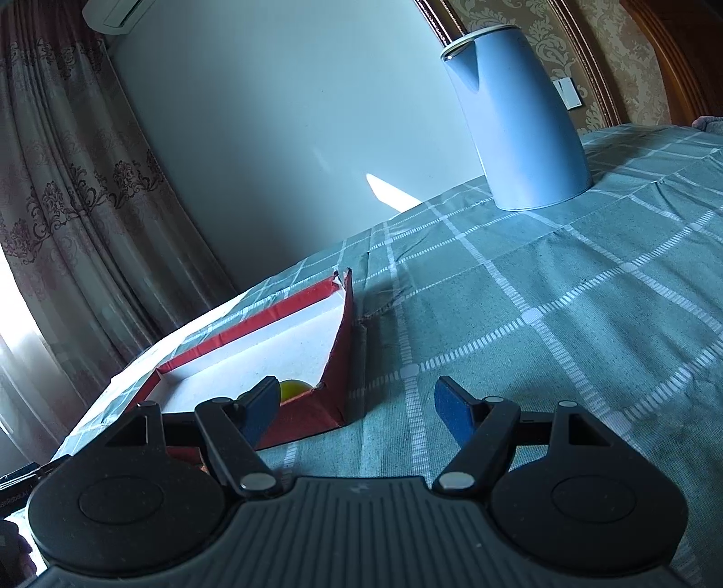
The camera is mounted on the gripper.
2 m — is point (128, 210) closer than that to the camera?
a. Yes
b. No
a. Yes

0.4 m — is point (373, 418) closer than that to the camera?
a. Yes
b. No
a. Yes

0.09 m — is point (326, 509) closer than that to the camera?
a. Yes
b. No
a. Yes

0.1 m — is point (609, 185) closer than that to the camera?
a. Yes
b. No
b. No

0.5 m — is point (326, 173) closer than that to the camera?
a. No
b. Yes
a. No

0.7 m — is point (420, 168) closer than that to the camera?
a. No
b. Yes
a. No

